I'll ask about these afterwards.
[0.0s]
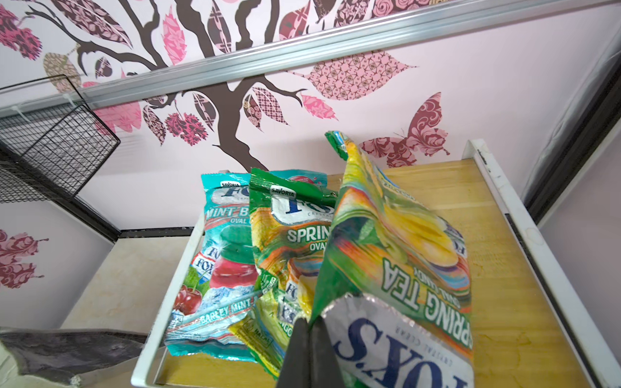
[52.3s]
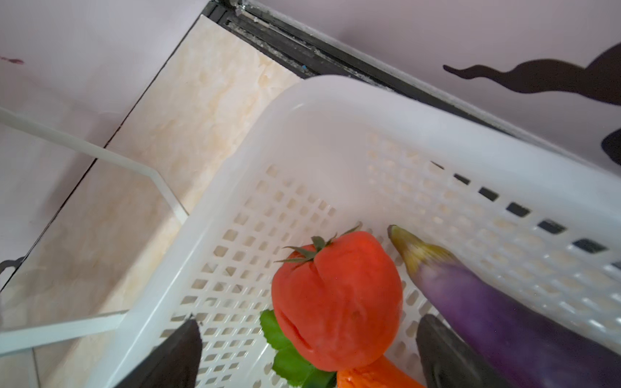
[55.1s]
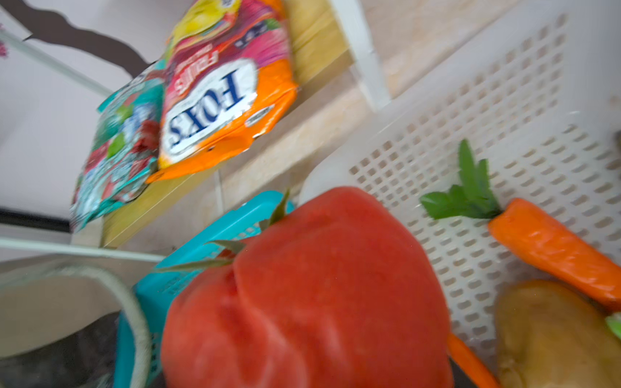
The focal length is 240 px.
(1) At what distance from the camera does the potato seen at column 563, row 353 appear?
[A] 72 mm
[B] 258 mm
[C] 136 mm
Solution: C
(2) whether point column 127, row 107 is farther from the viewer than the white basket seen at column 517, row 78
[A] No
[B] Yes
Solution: B
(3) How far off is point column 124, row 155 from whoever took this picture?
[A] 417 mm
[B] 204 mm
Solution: B
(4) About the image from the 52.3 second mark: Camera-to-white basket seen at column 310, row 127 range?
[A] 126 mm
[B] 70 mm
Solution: A
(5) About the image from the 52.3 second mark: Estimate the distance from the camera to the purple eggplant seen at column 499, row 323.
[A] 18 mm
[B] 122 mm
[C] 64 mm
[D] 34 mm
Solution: B
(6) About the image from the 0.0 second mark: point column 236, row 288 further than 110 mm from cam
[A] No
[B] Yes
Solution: B
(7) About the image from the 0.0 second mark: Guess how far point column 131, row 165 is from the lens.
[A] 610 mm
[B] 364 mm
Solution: A
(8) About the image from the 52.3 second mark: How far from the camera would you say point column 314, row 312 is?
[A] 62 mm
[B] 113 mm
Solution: B
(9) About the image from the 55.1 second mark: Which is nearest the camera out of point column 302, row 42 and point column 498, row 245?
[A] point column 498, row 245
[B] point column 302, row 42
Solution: B
